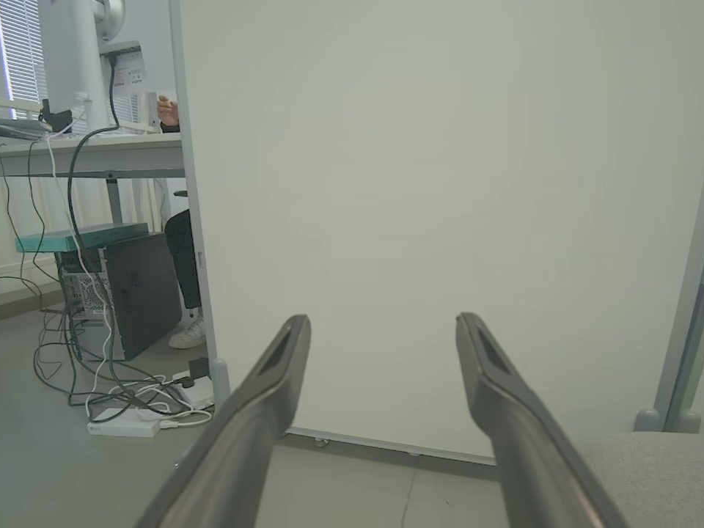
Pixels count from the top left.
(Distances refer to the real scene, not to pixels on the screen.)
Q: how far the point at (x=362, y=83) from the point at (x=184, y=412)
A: The point at (x=362, y=83) and the point at (x=184, y=412) are 102.2 cm apart.
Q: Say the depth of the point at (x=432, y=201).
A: The point at (x=432, y=201) is at a depth of 69.8 cm.
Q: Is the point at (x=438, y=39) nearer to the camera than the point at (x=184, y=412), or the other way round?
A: Weighing the point at (x=184, y=412) against the point at (x=438, y=39) for camera distance, the nearer is the point at (x=438, y=39).
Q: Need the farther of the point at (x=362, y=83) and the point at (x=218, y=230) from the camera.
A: When the point at (x=362, y=83) and the point at (x=218, y=230) are compared by camera distance, the farther is the point at (x=218, y=230).
